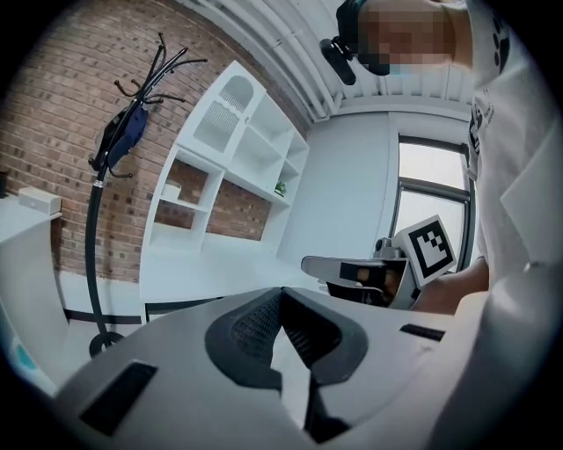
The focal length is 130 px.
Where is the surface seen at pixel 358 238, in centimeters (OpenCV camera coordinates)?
(72.2, 15.6, 113.7)

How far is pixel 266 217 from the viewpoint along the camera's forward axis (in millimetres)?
1495

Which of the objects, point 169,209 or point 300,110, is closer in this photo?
point 169,209

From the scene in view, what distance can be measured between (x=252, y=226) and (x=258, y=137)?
0.838 m

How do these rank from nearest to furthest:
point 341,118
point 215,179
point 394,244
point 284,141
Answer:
1. point 394,244
2. point 215,179
3. point 284,141
4. point 341,118

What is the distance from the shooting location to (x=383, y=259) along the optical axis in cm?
13.3

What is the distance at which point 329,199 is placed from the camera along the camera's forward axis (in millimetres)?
1367

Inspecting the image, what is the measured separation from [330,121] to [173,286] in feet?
7.614

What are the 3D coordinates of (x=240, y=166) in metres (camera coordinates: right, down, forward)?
(-0.330, -0.456, 1.030)

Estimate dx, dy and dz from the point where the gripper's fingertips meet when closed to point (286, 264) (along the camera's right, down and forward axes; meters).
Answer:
(0.042, 0.323, 1.047)

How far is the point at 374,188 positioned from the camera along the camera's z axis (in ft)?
3.735

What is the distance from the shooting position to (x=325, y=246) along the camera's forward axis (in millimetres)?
1287

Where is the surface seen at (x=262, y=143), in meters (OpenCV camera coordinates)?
(-0.135, -0.585, 0.912)

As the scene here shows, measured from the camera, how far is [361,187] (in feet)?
3.960

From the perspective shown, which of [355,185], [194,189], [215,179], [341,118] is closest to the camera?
[215,179]

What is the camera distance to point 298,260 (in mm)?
1409

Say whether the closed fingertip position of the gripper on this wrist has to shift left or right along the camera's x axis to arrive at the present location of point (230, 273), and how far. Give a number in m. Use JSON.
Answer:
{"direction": "left", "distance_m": 0.256}

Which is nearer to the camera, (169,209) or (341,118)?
(169,209)

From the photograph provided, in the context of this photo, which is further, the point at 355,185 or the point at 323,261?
the point at 355,185

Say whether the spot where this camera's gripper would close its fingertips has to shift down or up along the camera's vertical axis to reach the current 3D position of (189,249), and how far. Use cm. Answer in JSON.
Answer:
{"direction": "down", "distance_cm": 10.6}

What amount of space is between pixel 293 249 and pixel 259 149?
1058 mm

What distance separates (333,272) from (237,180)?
90.6 cm

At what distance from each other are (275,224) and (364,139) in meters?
1.439

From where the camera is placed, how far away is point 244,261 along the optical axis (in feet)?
2.857

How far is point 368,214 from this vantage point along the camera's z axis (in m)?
1.131

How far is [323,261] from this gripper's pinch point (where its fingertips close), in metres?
0.081

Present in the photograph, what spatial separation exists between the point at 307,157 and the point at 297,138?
0.531 metres
